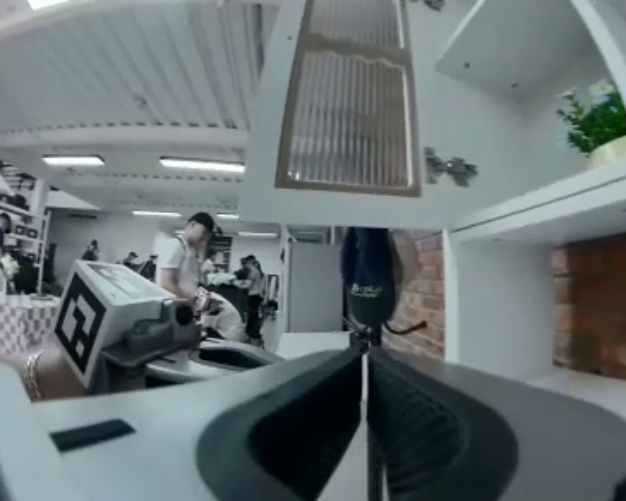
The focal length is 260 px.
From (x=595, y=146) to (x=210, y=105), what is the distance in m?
3.181

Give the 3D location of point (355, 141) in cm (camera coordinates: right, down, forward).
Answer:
(6.0, -16.1, 35.6)

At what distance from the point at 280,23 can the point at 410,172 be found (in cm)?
36.3

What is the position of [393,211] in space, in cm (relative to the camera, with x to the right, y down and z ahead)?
(11.2, -5.3, 34.5)

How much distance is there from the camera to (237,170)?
3.367m

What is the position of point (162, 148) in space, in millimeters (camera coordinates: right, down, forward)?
(-2106, -1323, 3241)

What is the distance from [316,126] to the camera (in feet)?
1.170

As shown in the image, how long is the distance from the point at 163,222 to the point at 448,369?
19.654 feet

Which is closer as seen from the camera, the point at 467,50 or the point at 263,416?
the point at 263,416

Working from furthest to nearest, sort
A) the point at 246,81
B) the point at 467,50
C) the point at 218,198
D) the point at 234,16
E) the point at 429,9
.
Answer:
the point at 218,198 → the point at 246,81 → the point at 234,16 → the point at 429,9 → the point at 467,50

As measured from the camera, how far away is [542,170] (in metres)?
0.358

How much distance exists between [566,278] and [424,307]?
65.4 centimetres

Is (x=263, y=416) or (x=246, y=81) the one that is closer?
(x=263, y=416)

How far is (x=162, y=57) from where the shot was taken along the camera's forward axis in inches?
72.19

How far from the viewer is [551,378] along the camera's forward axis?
29.8cm

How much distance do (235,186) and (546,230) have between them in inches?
199.44

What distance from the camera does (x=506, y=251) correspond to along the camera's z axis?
1.123 ft

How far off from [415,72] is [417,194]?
23.9 centimetres

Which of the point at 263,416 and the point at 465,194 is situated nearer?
the point at 263,416

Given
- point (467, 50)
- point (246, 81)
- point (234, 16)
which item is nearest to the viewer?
point (467, 50)

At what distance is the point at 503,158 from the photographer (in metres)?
0.367

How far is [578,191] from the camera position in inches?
5.64

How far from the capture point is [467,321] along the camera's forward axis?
12.87 inches
